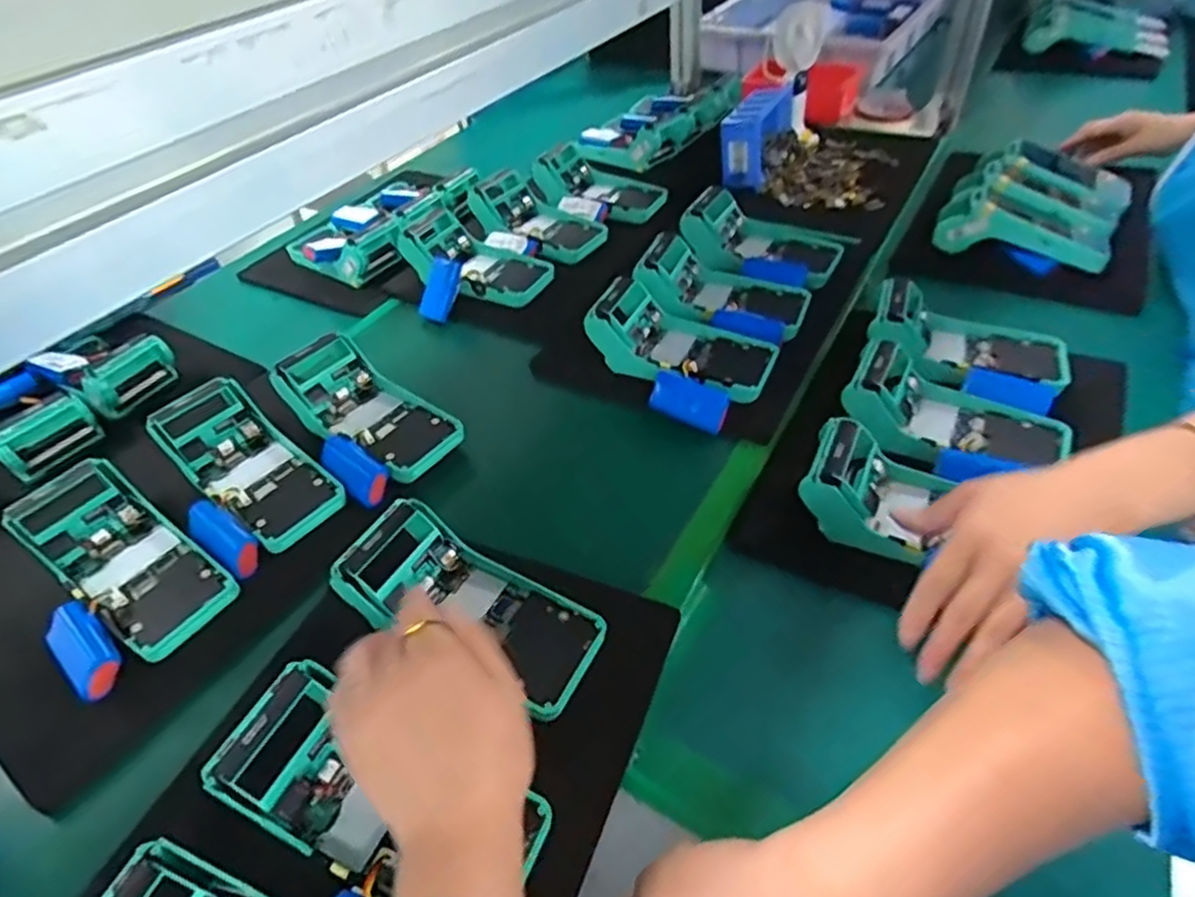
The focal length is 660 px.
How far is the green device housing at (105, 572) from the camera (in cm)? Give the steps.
Endpoints: (43, 484), (199, 631)
Actual size ≈ 15.8 cm
Apparent size = √((199 − 43)² + (631 − 484)²) = 214 px
Depth = focal length × actual size / apparent size = 660 × 15.8 / 214 = 48.7 cm
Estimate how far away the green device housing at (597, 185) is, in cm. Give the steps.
Endpoints: (534, 161), (651, 219)
Actual size ≈ 17.3 cm
Apparent size = √((651 − 534)² + (219 − 161)²) = 131 px
Depth = focal length × actual size / apparent size = 660 × 17.3 / 131 = 87.2 cm
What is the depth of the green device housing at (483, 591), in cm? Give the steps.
Endpoints: (356, 540), (580, 681)
Actual size ≈ 17.5 cm
Apparent size = √((580 − 356)² + (681 − 540)²) = 265 px
Depth = focal length × actual size / apparent size = 660 × 17.5 / 265 = 43.6 cm
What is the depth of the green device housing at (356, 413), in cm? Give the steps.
Endpoints: (288, 355), (435, 465)
Actual size ≈ 16.2 cm
Apparent size = √((435 − 288)² + (465 − 355)²) = 184 px
Depth = focal length × actual size / apparent size = 660 × 16.2 / 184 = 58.1 cm
